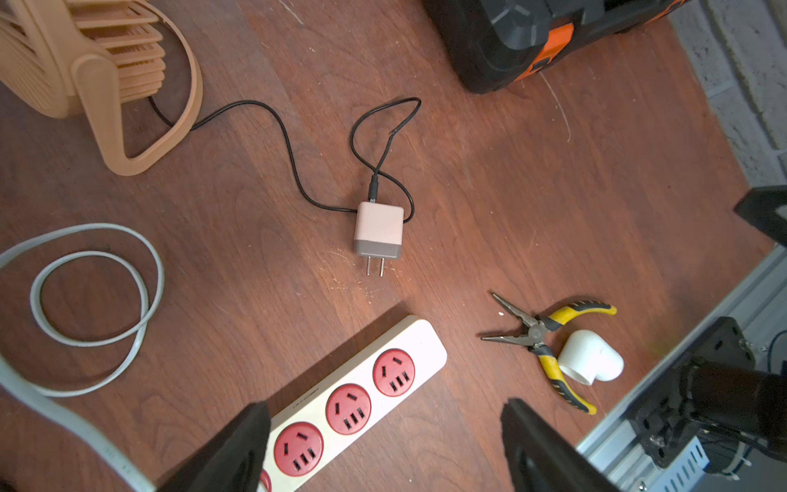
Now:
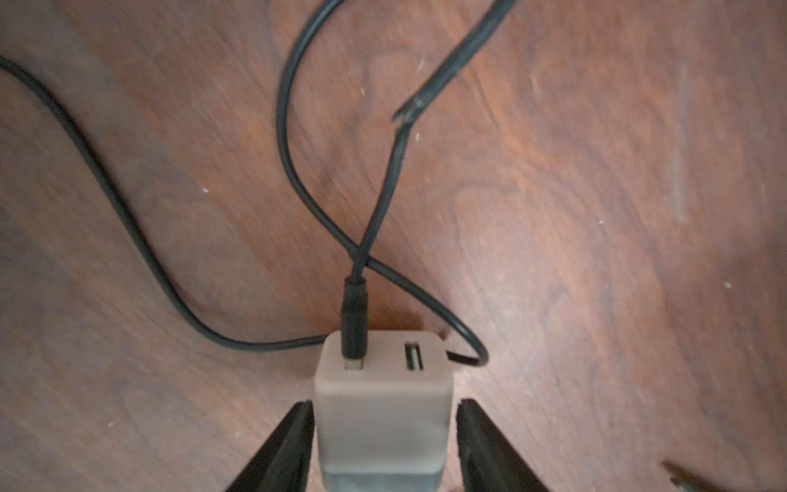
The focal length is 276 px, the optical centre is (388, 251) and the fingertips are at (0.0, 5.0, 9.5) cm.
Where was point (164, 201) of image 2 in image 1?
[305, 155]
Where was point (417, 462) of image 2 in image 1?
[391, 238]
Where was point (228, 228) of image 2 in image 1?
[325, 167]
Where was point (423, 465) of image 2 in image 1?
[393, 240]
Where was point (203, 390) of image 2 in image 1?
[299, 232]
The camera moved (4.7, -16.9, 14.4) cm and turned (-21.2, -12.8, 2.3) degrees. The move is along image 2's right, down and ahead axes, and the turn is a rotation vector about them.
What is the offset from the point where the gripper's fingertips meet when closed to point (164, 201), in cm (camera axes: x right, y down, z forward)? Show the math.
Same point in image 1: (305, 155)
Lens distortion: small
Without the rotation = (305, 155) rotated by (21.2, 12.8, -2.3) degrees = (352, 28)
Shift in x = 352 − 164 = 188 px
Pixels from centre = 352 − 388 = -36 px
Depth = (focal length × move right − pixels from centre × move ahead) / shift = (276 × 4.7 − (-36) × 14.4) / 188 = (1297.2 − (-518.4)) / 188 = 1815.6 / 188 = 9.7 cm
Right of the camera = (x − centre x) × depth / focal length = (164 − 388) × 9.7 / 276 = -7.9 cm
Down from the camera = (y − centre y) × depth / focal length = (201 − 251) × 9.7 / 276 = -1.8 cm
From the fingertips = (right, down, depth) − fingertips = (-7.9, -1.8, 9.7) − (0.0, 5.0, 9.5) = (-7.9, -6.8, 0.2) cm
Would closing now pinch that exact spot? no
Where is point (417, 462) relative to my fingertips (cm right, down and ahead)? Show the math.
Same point in image 1: (391, 238)
Lens distortion: small
Without the rotation = (391, 238) rotated by (21.2, 12.8, -2.3) degrees = (455, 125)
Shift in y = 125 − 462 = -337 px
Pixels from centre = 125 − 251 = -126 px
Depth = (focal length × move down − pixels from centre × move ahead) / shift = (276 × (-16.9) − (-126) × 14.4) / (-337) = (-4664.4 − (-1814.4)) / (-337) = -2850 / (-337) = 8.5 cm
Right of the camera ≈ 0.9 cm
Down from the camera ≈ 6.1 cm
From the fingertips = (right, down, depth) − fingertips = (0.9, 6.1, 8.5) − (0.0, 5.0, 9.5) = (0.9, 1.1, -1.0) cm
Would closing now pinch that exact spot? yes
